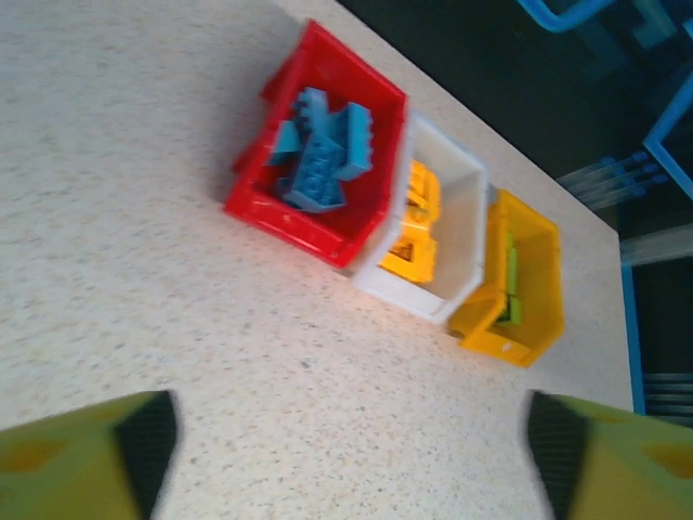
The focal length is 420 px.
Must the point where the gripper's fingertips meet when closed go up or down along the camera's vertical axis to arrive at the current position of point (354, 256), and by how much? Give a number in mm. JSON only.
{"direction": "up", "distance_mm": 37}

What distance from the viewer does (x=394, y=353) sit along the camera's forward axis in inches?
16.98

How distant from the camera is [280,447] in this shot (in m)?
0.339

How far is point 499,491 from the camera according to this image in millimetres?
475

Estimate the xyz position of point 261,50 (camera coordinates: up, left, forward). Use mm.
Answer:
(210, 85, 420)

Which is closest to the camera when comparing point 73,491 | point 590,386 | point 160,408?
point 73,491

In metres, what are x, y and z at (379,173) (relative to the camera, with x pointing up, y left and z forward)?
(0.078, -0.030, 0.384)

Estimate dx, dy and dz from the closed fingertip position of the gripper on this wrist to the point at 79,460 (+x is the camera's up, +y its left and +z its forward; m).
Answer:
(0.004, 0.041, -0.031)

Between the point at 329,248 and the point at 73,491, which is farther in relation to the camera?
the point at 329,248

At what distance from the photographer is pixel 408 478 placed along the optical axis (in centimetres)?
40.6

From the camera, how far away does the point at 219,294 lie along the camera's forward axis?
33.9 cm

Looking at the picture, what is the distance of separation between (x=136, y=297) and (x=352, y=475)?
9.30 inches

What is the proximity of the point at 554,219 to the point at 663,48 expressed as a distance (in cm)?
27.8

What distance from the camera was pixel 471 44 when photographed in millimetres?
537

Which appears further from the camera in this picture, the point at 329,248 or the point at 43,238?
the point at 329,248

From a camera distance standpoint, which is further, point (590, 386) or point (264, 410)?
point (590, 386)

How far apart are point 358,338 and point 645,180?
608 mm

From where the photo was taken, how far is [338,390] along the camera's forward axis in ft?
1.255

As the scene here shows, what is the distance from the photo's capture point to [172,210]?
1.089 feet

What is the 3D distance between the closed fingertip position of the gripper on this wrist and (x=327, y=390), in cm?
29.5

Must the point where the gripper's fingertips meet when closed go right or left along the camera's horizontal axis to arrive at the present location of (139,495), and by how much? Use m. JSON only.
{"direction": "left", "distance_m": 0.040}

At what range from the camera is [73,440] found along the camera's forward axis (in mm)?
67

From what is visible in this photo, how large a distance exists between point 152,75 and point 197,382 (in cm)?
25.3

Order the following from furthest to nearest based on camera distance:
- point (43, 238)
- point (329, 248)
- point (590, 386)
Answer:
point (590, 386) → point (329, 248) → point (43, 238)

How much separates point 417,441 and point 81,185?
1.223 ft

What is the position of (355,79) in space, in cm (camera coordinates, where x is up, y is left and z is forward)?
(17.0, -0.9, 39.7)

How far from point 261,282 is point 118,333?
0.116 metres
